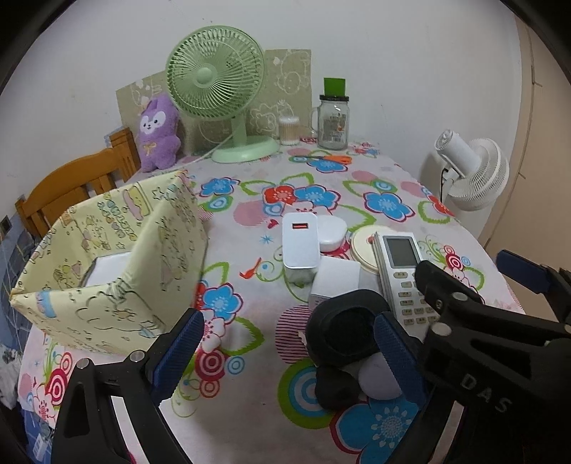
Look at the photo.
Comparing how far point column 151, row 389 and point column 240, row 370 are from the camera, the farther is point column 240, row 370.
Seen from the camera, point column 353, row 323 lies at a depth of 14.7 cm.
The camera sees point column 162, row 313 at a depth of 12.6 cm.
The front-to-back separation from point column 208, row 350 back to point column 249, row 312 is 2.7 cm.
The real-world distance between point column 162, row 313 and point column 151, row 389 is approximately 8.1 cm.
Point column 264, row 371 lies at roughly 14.8 cm from the camera.
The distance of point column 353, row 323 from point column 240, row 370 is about 9.3 cm.
